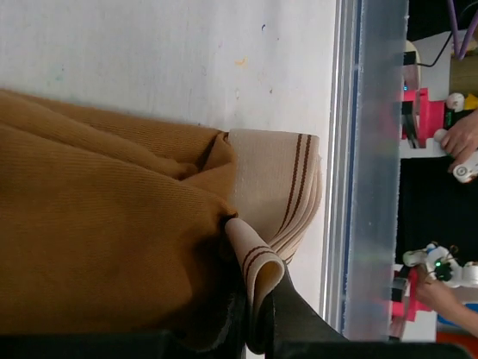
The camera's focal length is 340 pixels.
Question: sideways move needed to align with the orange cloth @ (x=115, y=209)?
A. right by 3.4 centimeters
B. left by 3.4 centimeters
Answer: B.

